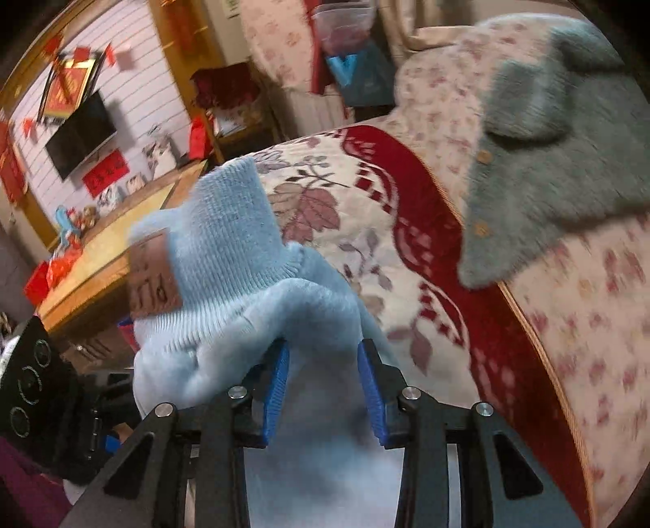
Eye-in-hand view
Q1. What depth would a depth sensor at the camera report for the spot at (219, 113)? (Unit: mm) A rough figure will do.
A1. 1004 millimeters

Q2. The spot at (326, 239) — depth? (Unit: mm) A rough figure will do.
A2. 429 millimeters

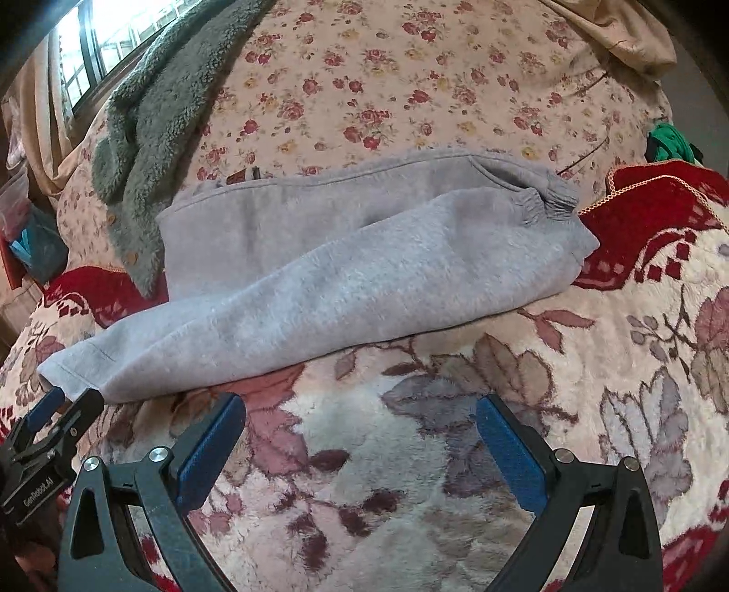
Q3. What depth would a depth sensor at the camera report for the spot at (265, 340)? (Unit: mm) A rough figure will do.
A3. 238 millimeters

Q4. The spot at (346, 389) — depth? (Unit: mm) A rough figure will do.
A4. 215 millimeters

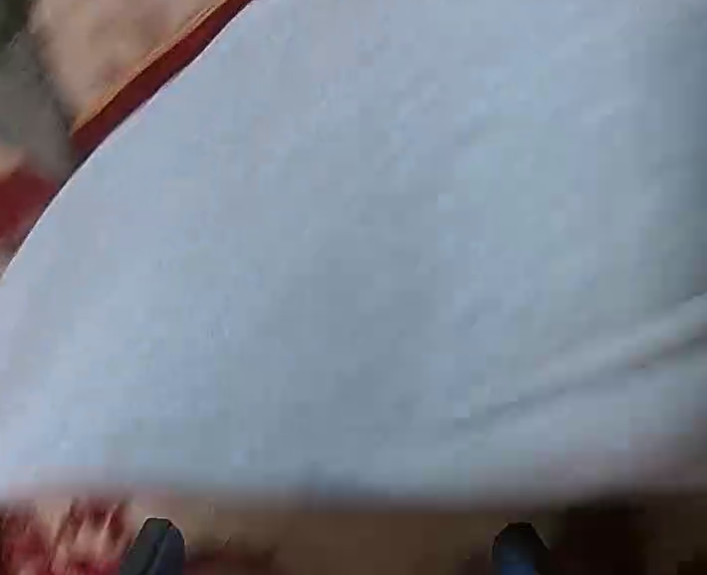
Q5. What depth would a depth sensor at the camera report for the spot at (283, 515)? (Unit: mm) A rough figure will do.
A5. 197 millimeters

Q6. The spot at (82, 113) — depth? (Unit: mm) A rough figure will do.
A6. 593 millimeters

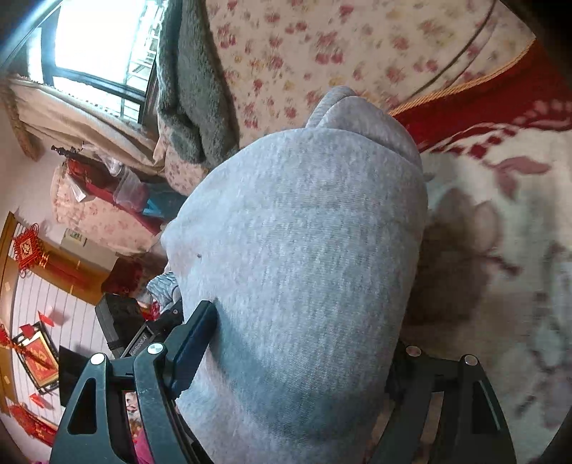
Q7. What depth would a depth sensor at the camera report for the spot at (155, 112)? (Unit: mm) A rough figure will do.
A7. 901 millimeters

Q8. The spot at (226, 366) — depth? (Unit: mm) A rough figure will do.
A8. 88 millimeters

